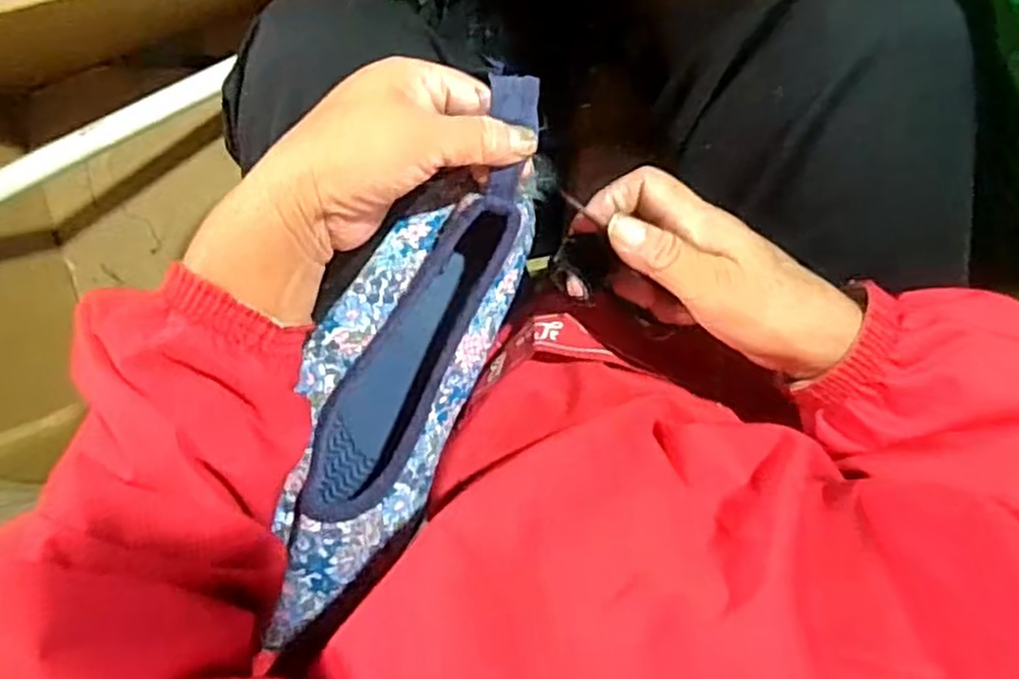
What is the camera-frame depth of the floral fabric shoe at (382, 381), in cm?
37.5
